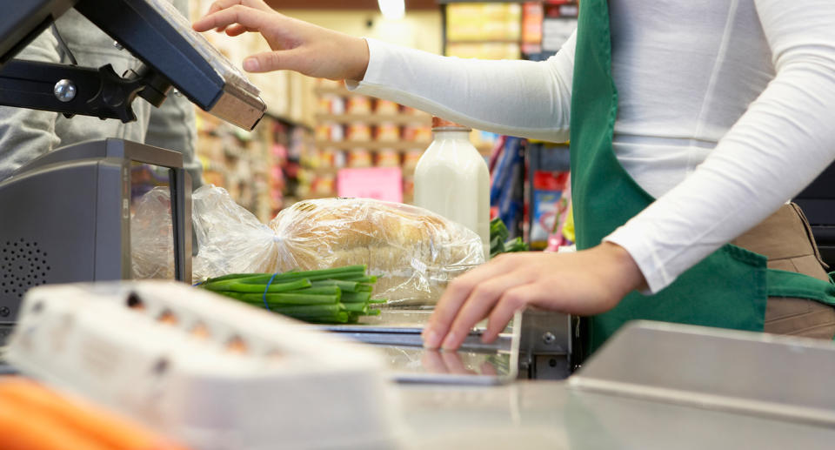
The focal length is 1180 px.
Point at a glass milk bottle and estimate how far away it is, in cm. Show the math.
Pixel: (455, 178)
Edge pixels: (434, 117), (484, 257)
Apparent span = sqrt((484 - 434)**2 + (257 - 117)**2) = 149 px
Physical span ~ 17.6 cm
Distance = focal length * physical span / apparent span = 1180 * 17.6 / 149 = 139.4 cm
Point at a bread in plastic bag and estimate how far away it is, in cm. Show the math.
Pixel: (314, 241)
Edge pixels: (131, 228), (484, 257)
Apparent span = sqrt((484 - 131)**2 + (257 - 228)**2) = 354 px
Physical span ~ 36.9 cm
Distance = focal length * physical span / apparent span = 1180 * 36.9 / 354 = 123.0 cm
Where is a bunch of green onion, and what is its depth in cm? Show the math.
Pixel: (304, 293)
Edge pixels: (200, 286), (384, 300)
Apparent span = sqrt((384 - 200)**2 + (300 - 286)**2) = 185 px
Physical span ~ 16.4 cm
Distance = focal length * physical span / apparent span = 1180 * 16.4 / 185 = 104.6 cm
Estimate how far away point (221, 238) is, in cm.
121.6
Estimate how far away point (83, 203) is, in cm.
93.3
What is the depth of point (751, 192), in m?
0.915
